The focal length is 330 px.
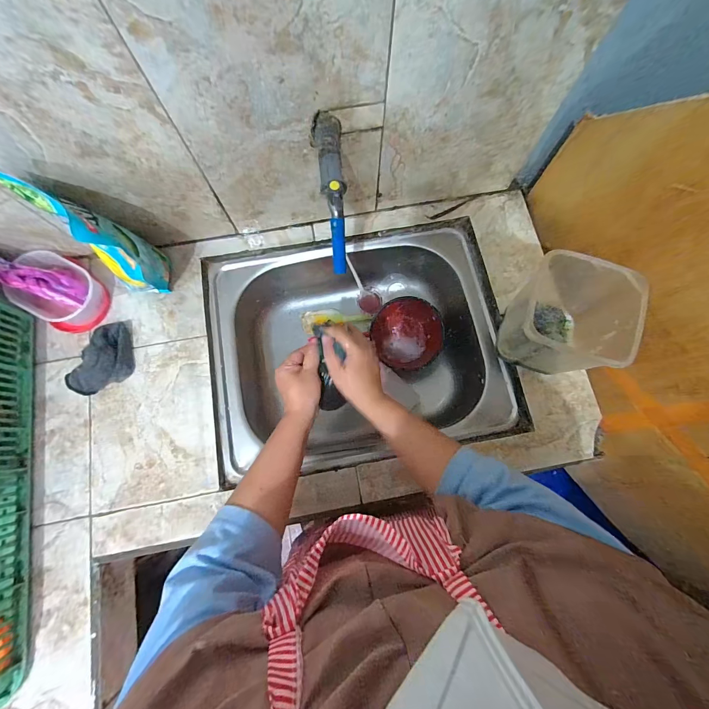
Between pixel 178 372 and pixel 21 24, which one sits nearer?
pixel 21 24

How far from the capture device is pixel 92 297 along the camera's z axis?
52.5 cm

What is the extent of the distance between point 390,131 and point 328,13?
156mm

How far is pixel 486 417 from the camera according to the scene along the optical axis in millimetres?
536

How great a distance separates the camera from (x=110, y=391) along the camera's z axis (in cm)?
53.3

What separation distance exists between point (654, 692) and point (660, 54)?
0.67 m

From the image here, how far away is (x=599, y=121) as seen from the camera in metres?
0.44

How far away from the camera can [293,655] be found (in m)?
0.21

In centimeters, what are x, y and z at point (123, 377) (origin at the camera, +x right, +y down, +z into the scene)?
(-37.6, 3.7, 53.8)

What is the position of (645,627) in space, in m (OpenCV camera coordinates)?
(0.156, 0.146, 0.177)

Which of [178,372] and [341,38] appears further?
[178,372]

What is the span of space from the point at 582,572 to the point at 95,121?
60.7cm

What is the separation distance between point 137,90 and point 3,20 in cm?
9.4

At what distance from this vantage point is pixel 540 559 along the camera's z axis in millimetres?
238

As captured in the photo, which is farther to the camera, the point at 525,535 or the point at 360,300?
the point at 360,300

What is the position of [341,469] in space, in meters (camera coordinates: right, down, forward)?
(-0.020, 0.177, 0.507)

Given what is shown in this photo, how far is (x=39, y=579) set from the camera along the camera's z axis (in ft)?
1.53

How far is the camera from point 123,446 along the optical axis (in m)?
0.51

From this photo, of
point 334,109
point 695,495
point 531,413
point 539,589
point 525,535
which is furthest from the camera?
point 695,495

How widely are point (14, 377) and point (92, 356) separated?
133mm

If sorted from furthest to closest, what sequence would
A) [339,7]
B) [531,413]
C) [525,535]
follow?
1. [531,413]
2. [339,7]
3. [525,535]

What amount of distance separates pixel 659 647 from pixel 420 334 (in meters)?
0.56

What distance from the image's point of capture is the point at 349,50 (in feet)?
1.12
